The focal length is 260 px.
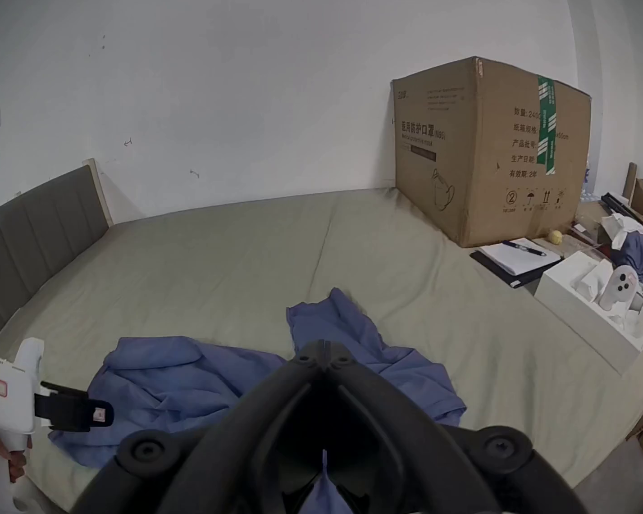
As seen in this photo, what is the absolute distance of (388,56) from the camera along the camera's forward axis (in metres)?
0.847

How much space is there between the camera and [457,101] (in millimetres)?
515

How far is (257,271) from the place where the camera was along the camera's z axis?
61.2cm

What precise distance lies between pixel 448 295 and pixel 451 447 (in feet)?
1.595

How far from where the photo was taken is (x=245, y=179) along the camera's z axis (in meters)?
1.092

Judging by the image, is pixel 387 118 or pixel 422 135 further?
pixel 387 118

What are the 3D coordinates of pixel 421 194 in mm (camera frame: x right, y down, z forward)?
(364, -223, 872)

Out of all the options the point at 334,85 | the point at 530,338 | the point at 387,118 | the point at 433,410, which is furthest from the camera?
the point at 387,118

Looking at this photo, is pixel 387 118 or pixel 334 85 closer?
pixel 334 85

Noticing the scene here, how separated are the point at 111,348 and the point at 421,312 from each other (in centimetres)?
62.0

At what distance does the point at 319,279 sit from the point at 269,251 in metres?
0.202

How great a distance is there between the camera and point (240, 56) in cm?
81.2

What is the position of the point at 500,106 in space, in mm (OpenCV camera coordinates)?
(428, -347, 440)

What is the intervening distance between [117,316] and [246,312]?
33.5 cm

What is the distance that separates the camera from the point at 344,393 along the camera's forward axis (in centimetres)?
7.7

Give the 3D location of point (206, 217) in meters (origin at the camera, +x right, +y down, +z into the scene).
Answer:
(-0.475, -0.158, 0.985)

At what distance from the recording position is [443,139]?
0.641 meters

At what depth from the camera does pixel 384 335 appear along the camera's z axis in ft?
1.356

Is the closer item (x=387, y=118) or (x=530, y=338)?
(x=530, y=338)

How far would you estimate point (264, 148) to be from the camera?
103.0cm

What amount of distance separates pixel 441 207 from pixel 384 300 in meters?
0.416

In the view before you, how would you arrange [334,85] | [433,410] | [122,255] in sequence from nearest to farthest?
[433,410], [122,255], [334,85]

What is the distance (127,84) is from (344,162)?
1.121m
